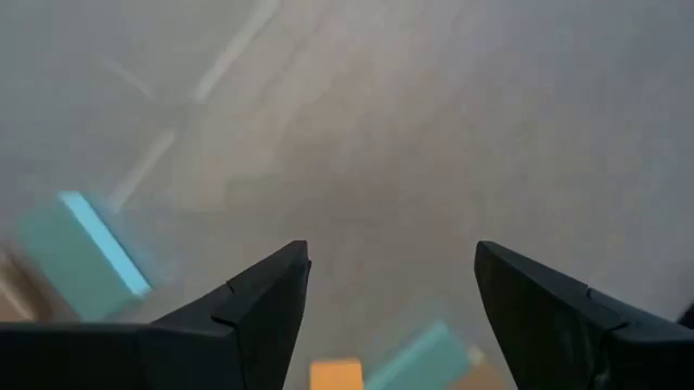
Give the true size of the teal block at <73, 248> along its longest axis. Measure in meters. 0.057 meters.
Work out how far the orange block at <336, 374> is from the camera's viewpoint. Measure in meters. 0.204 meters.
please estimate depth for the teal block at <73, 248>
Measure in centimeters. 16.5 centimeters.
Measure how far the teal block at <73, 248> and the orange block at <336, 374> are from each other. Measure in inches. 6.0 inches.
